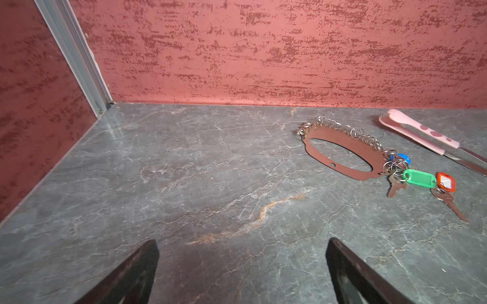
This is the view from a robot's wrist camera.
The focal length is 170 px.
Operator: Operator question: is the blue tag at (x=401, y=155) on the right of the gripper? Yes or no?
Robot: yes
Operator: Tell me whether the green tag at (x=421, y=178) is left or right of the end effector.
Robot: right
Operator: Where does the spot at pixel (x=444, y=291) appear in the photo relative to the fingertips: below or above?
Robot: below
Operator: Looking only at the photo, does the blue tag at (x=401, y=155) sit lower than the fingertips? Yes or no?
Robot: no
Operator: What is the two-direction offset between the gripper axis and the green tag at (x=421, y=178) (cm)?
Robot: right by 30.0 centimeters / down by 7.7 centimeters
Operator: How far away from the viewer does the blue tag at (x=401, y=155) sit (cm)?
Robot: roughly 31.9 centimeters
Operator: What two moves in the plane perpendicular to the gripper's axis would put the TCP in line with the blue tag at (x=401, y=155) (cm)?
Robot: right by 30.2 centimeters / down by 6.2 centimeters
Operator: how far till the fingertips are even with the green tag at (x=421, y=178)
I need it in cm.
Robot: roughly 16.7 centimeters
